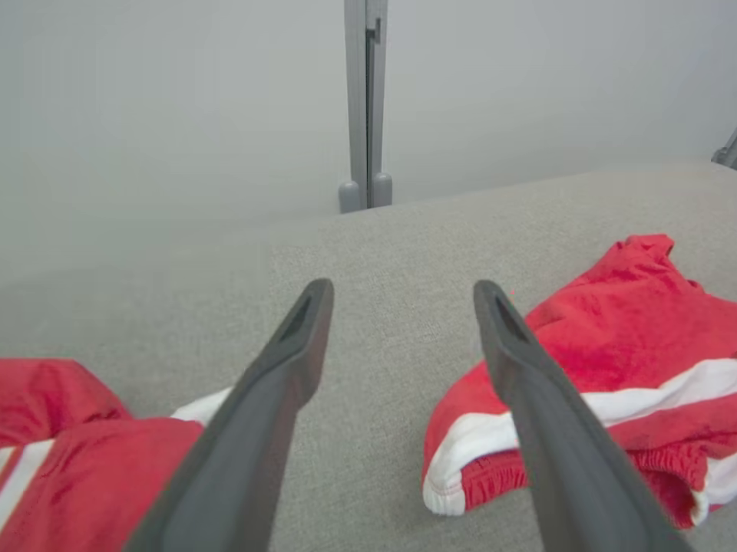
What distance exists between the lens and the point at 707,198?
452 millimetres

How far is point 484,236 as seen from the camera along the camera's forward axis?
0.39 m

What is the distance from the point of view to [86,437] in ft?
0.55

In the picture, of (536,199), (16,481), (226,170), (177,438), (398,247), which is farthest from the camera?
(226,170)

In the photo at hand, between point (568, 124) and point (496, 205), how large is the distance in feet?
1.60

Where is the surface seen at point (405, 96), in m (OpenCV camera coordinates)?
(0.064, -0.309, 0.637)

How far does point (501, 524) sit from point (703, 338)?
198 millimetres

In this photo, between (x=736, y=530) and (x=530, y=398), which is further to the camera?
(x=736, y=530)

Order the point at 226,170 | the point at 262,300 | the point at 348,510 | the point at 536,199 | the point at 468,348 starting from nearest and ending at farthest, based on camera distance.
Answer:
the point at 348,510 < the point at 468,348 < the point at 262,300 < the point at 536,199 < the point at 226,170

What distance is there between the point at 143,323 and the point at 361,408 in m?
0.19

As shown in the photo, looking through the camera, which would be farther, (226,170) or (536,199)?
(226,170)

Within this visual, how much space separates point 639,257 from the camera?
284mm

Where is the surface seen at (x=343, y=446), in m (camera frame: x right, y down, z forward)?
(-0.015, 0.106, 0.238)

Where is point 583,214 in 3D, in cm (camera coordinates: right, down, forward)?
(25.5, -7.3, 41.9)

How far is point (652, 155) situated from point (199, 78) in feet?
3.40

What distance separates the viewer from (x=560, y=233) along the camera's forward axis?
389 mm

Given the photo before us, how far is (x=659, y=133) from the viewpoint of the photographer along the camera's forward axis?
2.772 ft

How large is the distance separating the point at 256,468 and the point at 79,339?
1.063 feet

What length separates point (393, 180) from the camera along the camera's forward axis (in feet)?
2.46

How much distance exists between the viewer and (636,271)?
0.28 m

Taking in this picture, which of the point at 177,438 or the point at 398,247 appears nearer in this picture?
the point at 177,438

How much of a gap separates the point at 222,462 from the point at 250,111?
60.9 centimetres

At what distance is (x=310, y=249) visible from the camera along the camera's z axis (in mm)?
386
